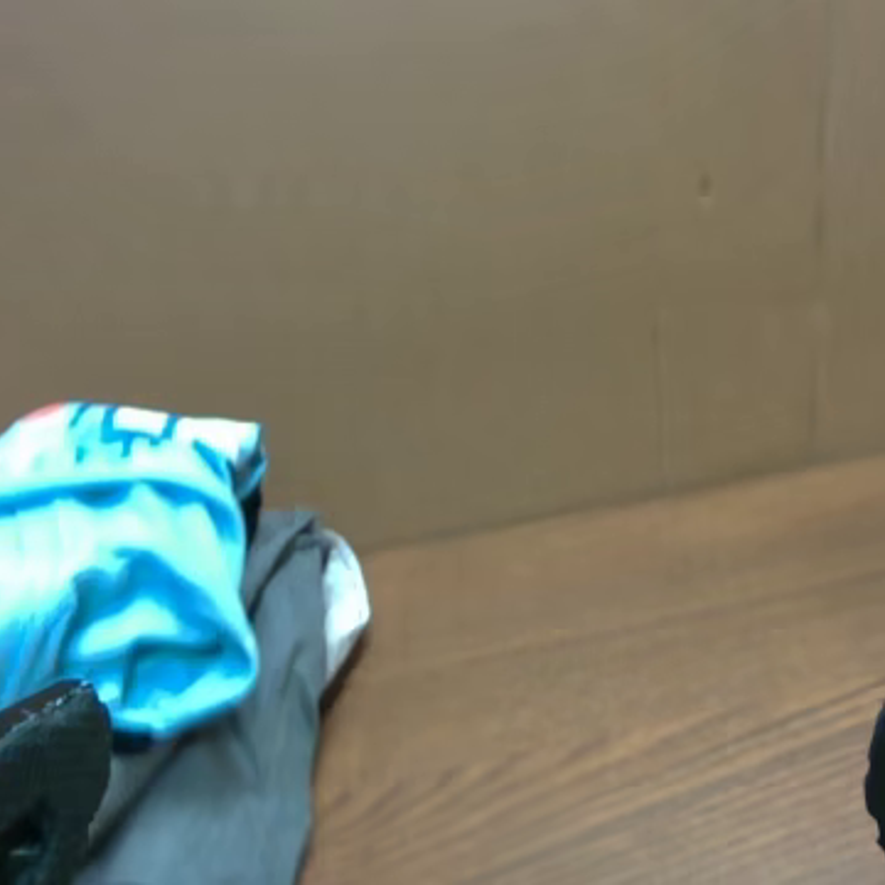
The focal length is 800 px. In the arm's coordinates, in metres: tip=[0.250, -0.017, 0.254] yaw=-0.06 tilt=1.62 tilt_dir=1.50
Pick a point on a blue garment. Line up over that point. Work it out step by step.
Blue garment: pixel (30, 566)
Where the gripper would land: below the picture
Gap right in the picture ≈ -0.195 m
Gap up in the picture ≈ 0.202 m
Picture right, in the arm's axes = (cos(yaw), sin(yaw)) = (cos(-0.06), sin(-0.06)) = (0.998, -0.060)
Picture up, in the arm's axes = (-sin(yaw), cos(yaw)) = (0.060, 0.998)
Move = gap right × picture right + gap up × picture up = -0.195 × (0.998, -0.060) + 0.202 × (0.060, 0.998) = (-0.182, 0.213) m
Target = tip + move = (0.250, -0.017) + (-0.182, 0.213) = (0.068, 0.196) m
Distance to move = √((-0.182)² + 0.213²) = 0.280 m
Already lined up (within 0.02 m)? 0.280 ≥ 0.02, so no
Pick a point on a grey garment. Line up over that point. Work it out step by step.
Grey garment: pixel (215, 822)
Where the gripper would land: below the picture
Gap right in the picture ≈ -0.145 m
Gap up in the picture ≈ 0.183 m
Picture right, in the arm's axes = (cos(yaw), sin(yaw)) = (cos(-0.06), sin(-0.06)) = (0.998, -0.060)
Picture up, in the arm's axes = (-sin(yaw), cos(yaw)) = (0.060, 0.998)
Move = gap right × picture right + gap up × picture up = -0.145 × (0.998, -0.060) + 0.183 × (0.060, 0.998) = (-0.134, 0.191) m
Target = tip + move = (0.250, -0.017) + (-0.134, 0.191) = (0.116, 0.174) m
Distance to move = √((-0.134)² + 0.191²) = 0.233 m
Already lined up (within 0.02 m)? 0.233 ≥ 0.02, so no
